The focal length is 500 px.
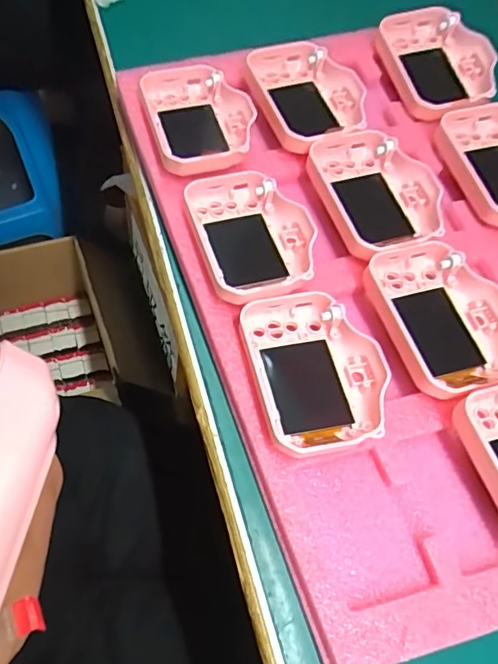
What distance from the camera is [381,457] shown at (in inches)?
9.56

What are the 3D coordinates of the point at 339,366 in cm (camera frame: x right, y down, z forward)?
(4.2, 2.0, 26.2)

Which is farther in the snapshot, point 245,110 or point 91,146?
point 91,146

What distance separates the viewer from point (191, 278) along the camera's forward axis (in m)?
0.283

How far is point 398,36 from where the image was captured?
0.407m

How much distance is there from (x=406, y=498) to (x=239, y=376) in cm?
9.8

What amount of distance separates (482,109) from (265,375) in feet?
0.746

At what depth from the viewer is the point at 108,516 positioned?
1.296ft

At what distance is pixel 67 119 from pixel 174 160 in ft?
2.518

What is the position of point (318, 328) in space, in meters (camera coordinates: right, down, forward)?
(0.033, 0.002, 0.273)

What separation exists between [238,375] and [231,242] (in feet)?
0.321

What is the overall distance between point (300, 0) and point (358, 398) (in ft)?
2.358

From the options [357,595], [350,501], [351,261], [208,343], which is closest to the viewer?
[357,595]

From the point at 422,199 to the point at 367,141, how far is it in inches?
1.90

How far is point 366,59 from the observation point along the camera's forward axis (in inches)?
16.00

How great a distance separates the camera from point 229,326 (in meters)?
0.270

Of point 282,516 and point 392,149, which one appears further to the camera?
point 392,149

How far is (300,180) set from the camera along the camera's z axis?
0.340m

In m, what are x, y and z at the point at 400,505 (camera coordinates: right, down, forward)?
(0.069, 0.084, 0.240)

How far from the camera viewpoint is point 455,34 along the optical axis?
399mm

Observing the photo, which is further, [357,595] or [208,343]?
[208,343]

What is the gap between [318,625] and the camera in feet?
0.653

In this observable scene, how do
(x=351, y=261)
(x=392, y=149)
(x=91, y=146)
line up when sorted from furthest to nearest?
(x=91, y=146) > (x=392, y=149) > (x=351, y=261)
